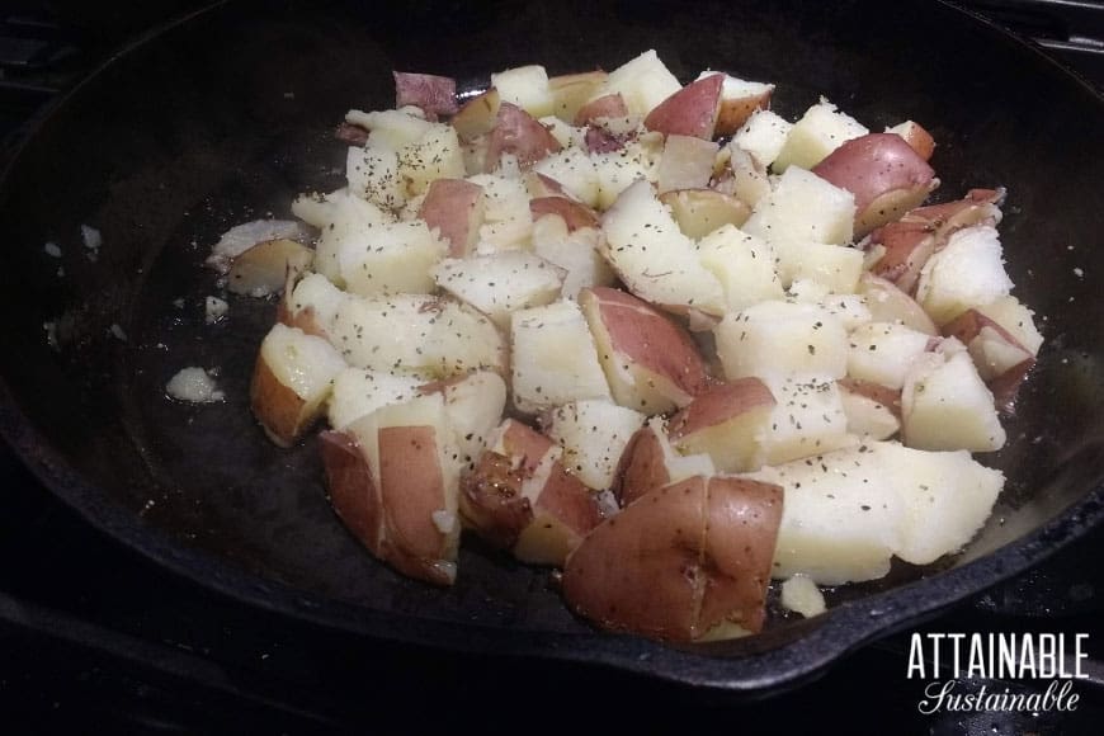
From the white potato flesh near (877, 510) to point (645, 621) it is 6 cm.
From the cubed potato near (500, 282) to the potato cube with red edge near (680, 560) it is 10 cm.
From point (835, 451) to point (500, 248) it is 11 cm.
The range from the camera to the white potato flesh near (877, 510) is 28 cm.
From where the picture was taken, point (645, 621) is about 26 cm away.
